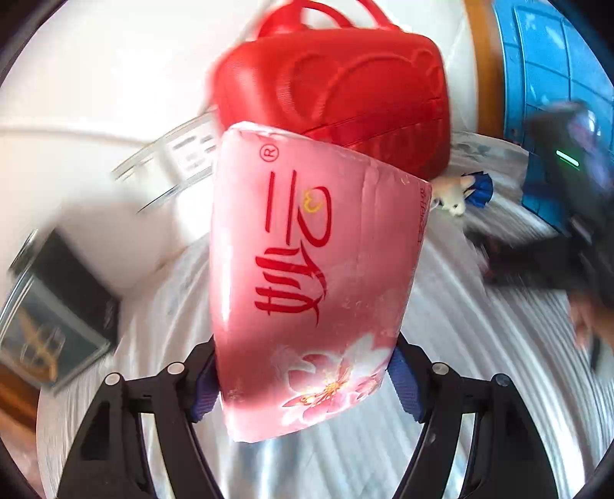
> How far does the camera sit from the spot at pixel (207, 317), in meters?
0.186
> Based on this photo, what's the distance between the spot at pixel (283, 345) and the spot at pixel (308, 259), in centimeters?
3.1
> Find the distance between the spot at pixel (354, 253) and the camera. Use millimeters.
75
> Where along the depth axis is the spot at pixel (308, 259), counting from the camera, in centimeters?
6.9
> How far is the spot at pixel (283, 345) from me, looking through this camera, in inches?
3.0
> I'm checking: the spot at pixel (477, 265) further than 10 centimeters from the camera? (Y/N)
Y.
